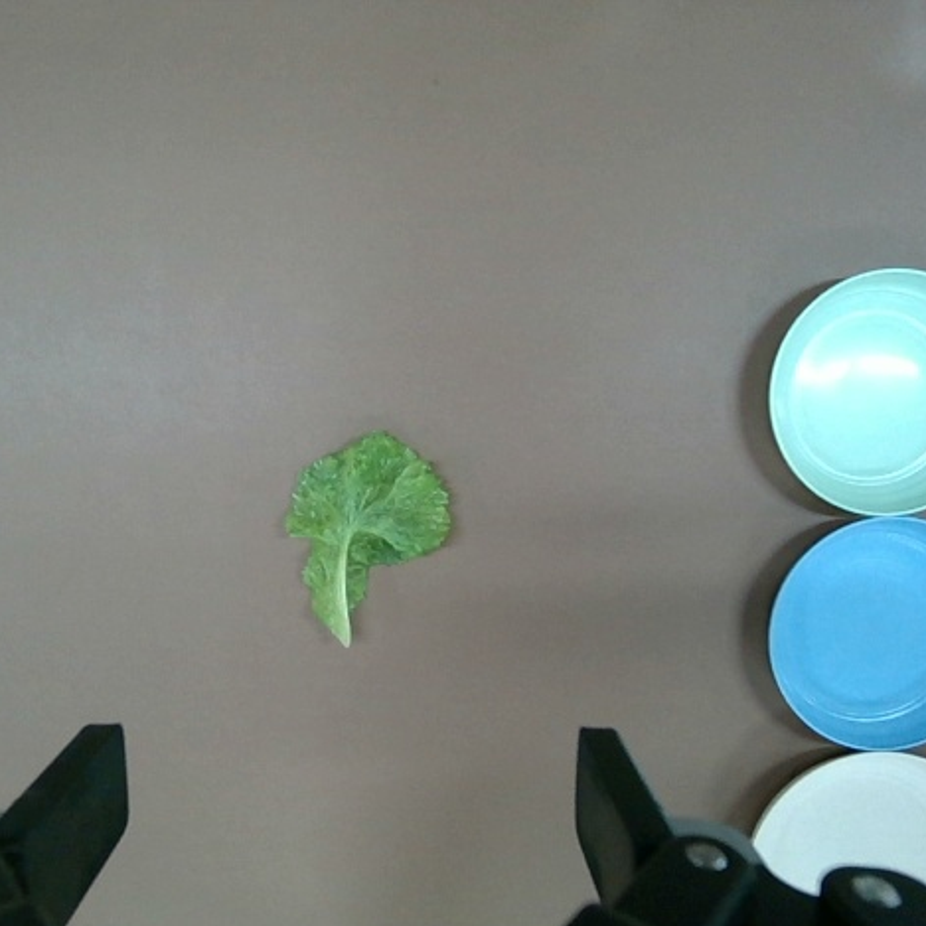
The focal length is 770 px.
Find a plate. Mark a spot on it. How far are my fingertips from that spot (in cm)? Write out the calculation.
Where the fingertips would meet: at (351, 771), depth ≈ 16.4 cm
Plate: at (891, 376), depth ≈ 62.3 cm
Ahead = object depth − fingertip depth = 62.3 − 16.4 = 45.9 cm
Right of the fingertips ≈ 41.5 cm
Down from the fingertips ≈ -15.0 cm
Total distance = √(ahead² + right² + down²) = √(45.9² + 41.5² + (-15.0)²) = 63.7 cm
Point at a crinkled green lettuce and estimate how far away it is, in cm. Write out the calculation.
Position in the image: (368, 502)
Edges: (304, 581), (420, 456)
Size in the image = √((420 − 304)² + (581 − 456)²) = 171 px
Physical size ≈ 14.2 cm
Distance = focal length × physical size / size in the image = 770 × 14.2 / 171 = 63.9 cm
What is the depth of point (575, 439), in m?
0.64
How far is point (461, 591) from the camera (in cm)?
64.5
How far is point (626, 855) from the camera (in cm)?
11.6
